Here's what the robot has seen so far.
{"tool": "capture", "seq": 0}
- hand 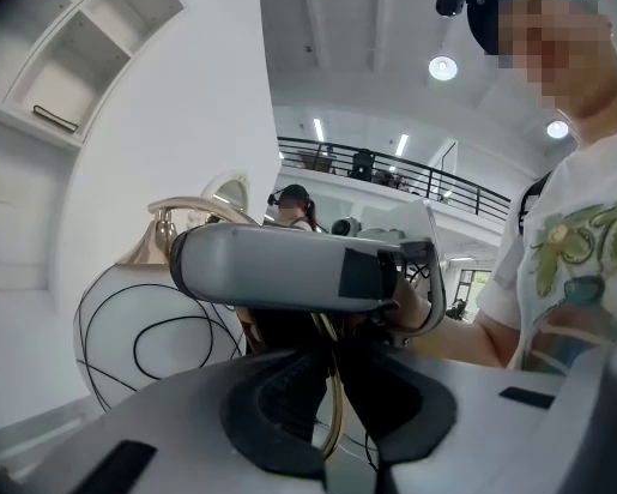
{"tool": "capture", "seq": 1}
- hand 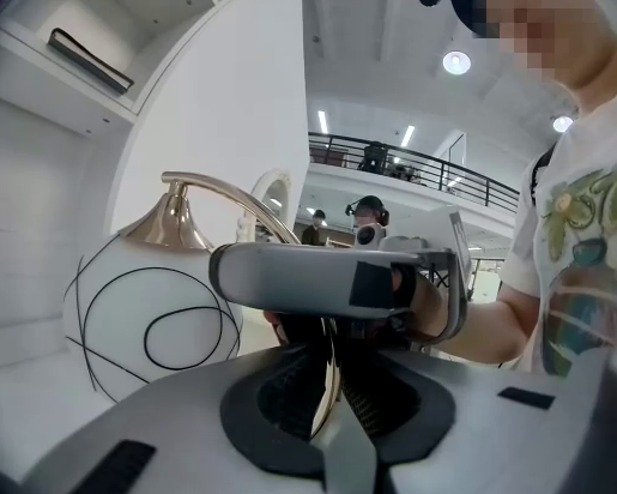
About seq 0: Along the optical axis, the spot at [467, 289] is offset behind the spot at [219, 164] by 13.5 ft.
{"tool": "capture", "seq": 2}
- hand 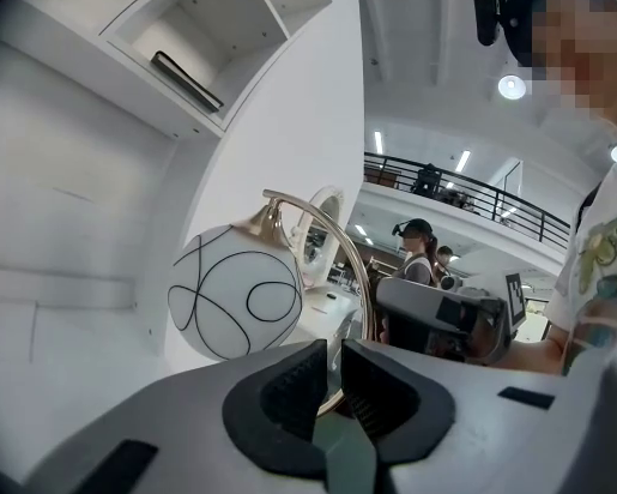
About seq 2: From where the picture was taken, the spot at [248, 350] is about 0.4 ft away.
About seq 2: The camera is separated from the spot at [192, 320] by 0.4 ft.
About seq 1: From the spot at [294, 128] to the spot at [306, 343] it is 5.4 ft.
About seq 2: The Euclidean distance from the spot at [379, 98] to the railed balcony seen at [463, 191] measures 10.4 ft.
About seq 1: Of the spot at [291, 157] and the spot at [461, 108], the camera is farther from the spot at [461, 108].
